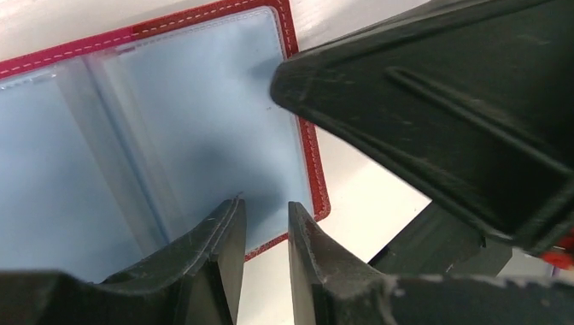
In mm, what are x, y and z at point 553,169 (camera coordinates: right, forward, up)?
(63, 89, -2)

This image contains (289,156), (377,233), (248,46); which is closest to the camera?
(248,46)

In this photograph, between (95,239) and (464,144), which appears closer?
(464,144)

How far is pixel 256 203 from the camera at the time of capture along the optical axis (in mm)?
161

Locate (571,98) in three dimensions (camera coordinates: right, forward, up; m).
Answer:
(0.066, 0.087, 0.015)

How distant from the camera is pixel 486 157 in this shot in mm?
97

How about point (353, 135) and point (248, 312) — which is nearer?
point (353, 135)

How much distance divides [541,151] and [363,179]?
0.120 m

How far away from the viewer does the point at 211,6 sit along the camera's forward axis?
0.133m

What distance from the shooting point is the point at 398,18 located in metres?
0.104

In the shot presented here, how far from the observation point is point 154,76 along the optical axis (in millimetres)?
123

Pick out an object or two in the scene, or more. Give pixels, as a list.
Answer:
- clear bluish-grey sleeves [192,101]

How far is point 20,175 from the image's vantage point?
0.335 ft

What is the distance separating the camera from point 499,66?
0.089 m

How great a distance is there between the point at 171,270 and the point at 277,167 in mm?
91

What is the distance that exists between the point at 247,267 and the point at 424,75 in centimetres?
12.0

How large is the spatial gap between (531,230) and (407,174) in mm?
32

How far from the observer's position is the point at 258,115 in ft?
0.493
